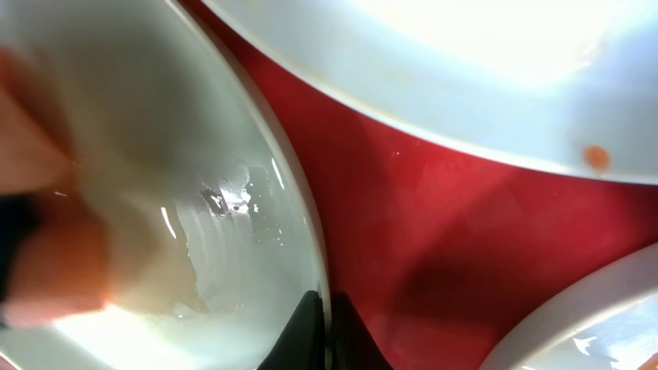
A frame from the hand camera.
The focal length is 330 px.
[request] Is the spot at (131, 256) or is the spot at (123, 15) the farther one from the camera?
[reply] The spot at (131, 256), it's more distant.
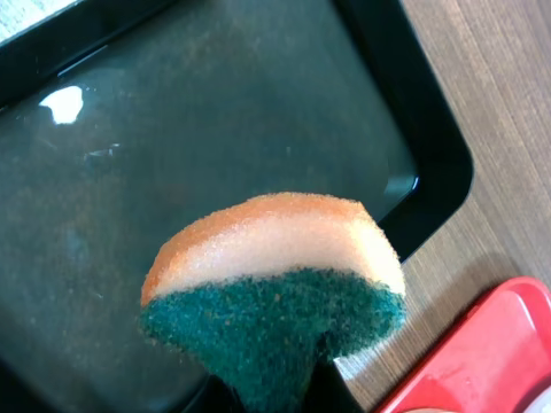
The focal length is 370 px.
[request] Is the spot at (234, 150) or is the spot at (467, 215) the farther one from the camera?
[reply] The spot at (467, 215), it's more distant.
